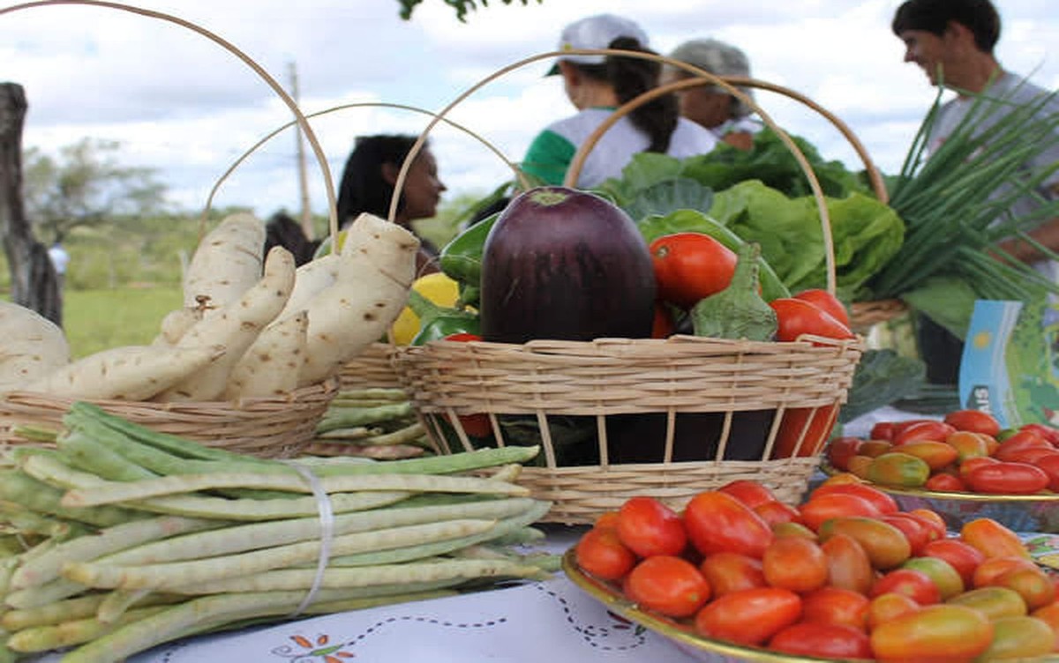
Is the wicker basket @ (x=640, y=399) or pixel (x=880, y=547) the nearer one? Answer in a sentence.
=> The closer one is pixel (x=880, y=547).
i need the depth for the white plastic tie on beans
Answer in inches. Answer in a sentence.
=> The depth is 37.9 inches.
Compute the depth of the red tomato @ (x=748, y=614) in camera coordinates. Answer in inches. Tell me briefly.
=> Somewhere near 33.3 inches.
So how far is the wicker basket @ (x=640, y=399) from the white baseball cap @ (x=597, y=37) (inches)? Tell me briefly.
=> Looks like 57.2 inches.
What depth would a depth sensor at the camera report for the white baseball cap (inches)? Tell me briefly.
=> Looks like 96.4 inches.
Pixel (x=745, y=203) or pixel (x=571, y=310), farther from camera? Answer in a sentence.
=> Pixel (x=745, y=203) is further away.
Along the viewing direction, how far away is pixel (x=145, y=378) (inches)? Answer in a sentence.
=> It's 40.5 inches away.
